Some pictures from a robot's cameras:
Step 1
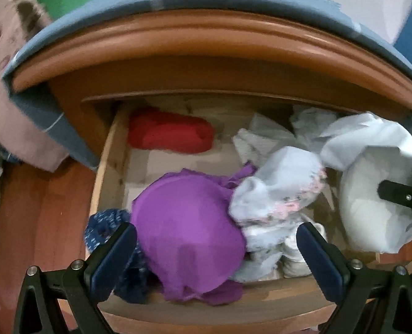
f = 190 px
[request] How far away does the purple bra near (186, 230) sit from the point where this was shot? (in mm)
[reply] About 154 mm
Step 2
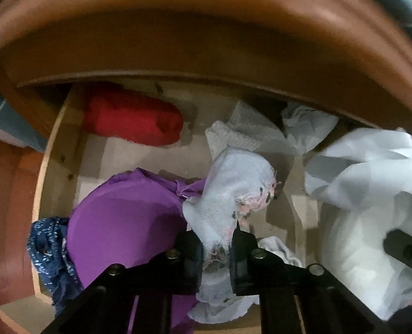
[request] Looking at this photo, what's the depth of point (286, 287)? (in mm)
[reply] About 59 mm
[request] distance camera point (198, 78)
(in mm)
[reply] About 112 mm
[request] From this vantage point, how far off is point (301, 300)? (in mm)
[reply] About 61 mm
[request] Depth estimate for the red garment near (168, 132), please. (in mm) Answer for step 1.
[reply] About 257 mm
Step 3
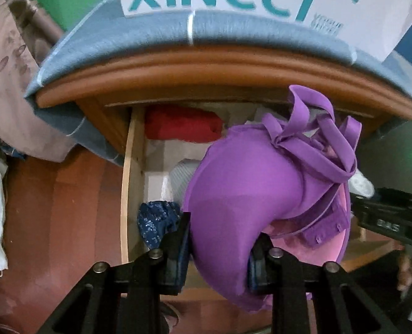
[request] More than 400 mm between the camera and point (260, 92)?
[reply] No
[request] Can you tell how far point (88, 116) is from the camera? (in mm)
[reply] About 199 mm
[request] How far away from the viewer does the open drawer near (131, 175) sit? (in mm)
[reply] About 251 mm
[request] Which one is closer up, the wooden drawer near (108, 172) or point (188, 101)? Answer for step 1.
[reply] The wooden drawer near (108, 172)
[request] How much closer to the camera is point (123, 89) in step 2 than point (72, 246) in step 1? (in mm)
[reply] 221 mm
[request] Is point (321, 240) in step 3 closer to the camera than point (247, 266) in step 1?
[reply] Yes
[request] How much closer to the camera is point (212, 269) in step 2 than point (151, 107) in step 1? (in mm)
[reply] 198 mm
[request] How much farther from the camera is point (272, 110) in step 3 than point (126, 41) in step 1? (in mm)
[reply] 227 mm
